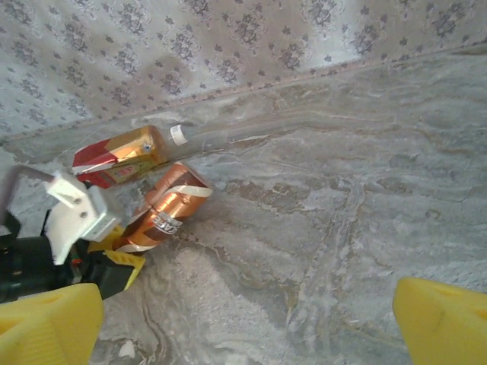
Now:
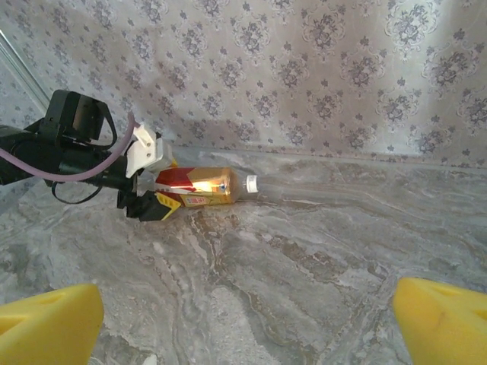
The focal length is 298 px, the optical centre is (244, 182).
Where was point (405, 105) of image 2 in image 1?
[331, 3]
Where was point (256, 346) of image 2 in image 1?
[234, 297]
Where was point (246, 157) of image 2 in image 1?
[181, 110]
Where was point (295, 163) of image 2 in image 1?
[234, 102]
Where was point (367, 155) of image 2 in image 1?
[306, 74]
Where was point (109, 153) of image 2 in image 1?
moved
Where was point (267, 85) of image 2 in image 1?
[177, 20]
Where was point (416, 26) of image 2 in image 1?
out of view
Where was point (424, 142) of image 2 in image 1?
[359, 42]
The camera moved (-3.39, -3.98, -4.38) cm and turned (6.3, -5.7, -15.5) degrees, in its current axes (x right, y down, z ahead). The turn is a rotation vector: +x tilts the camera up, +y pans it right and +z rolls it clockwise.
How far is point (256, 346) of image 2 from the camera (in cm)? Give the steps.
Same point in image 1: (234, 297)
Lens distortion: small
Without the rotation = (234, 297) rotated by (-6.3, 5.7, 15.5) degrees = (227, 332)
Shift in x = 227 − 256 = -29 px
Pixels from centre = 227 − 244 = -17 px
Depth = (focal length × move right − pixels from centre × move ahead) / shift = (298 × (-3.39) − (-17) × (-4.38)) / (-29) = (-1010.22 − 74.46) / (-29) = -1084.68 / (-29) = 37.4 cm
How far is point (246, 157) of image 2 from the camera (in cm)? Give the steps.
Same point in image 1: (181, 110)
Lens distortion: small
Without the rotation = (181, 110) rotated by (-6.3, 5.7, 15.5) degrees = (228, 135)
Shift in y = 135 − 157 = -22 px
Pixels from centre = 135 − 182 = -47 px
Depth = (focal length × move down − pixels from centre × move ahead) / shift = (298 × (-3.98) − (-47) × (-4.38)) / (-22) = (-1186.04 − 205.86) / (-22) = -1391.9 / (-22) = 63.3 cm
